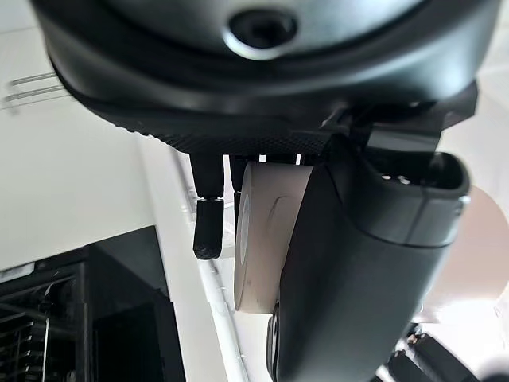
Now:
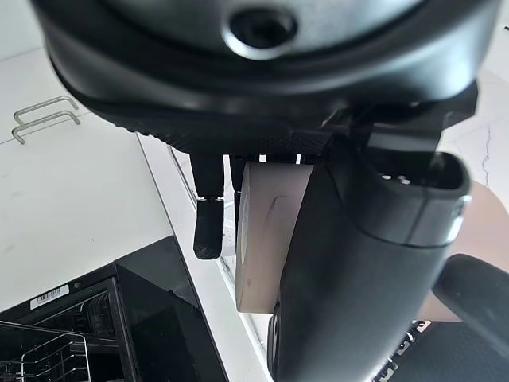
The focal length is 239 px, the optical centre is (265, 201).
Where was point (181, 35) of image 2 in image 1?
on the gripper
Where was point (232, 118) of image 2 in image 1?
on the gripper
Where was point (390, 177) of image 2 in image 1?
on the gripper
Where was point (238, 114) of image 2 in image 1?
on the gripper
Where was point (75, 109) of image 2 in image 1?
hidden
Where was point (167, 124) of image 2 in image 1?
on the gripper
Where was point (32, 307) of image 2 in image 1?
out of view
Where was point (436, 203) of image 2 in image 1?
on the gripper
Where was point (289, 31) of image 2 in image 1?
on the gripper
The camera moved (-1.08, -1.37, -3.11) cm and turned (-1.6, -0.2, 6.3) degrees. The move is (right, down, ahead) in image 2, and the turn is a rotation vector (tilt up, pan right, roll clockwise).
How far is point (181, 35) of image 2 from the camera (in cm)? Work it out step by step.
Match in image 1: it moves with the camera, so can't triangulate
Depth by eye ≈ 4.5 cm
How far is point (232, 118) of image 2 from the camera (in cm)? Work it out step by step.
Match in image 1: it moves with the camera, so can't triangulate
Depth by eye ≈ 5.7 cm
